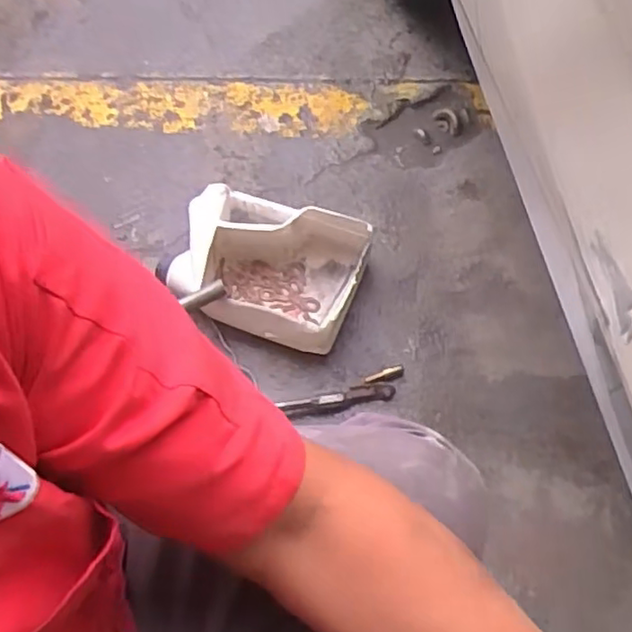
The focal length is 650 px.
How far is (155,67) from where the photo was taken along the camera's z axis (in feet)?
4.089

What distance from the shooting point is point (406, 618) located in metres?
0.340

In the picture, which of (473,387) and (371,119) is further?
(371,119)

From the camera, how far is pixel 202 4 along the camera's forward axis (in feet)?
4.251

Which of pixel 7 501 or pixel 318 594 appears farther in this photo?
pixel 318 594

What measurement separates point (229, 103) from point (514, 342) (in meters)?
0.657

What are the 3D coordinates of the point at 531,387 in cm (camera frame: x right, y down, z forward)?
(32.3, 10.7, 98.1)

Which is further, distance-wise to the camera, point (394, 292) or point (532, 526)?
point (394, 292)

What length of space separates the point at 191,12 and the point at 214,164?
36.6cm

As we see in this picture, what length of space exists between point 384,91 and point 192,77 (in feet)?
1.171

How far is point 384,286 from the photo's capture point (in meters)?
1.057

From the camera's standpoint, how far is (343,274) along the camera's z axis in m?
1.050

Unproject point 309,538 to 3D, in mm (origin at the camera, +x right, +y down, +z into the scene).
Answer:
(-4, 116, 340)

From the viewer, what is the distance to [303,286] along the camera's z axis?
104.0 centimetres

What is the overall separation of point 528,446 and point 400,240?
38.1 centimetres

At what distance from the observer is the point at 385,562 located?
336 mm

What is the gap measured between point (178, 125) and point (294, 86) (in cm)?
22.5

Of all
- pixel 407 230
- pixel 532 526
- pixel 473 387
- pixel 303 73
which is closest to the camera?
pixel 532 526

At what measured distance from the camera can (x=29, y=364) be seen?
0.246 meters

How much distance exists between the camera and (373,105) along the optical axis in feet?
3.917

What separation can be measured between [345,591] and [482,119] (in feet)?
3.354

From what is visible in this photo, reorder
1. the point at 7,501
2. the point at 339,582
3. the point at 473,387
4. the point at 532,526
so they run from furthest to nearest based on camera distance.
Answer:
the point at 473,387, the point at 532,526, the point at 339,582, the point at 7,501

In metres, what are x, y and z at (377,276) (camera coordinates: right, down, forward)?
(0.100, -0.065, 1.064)
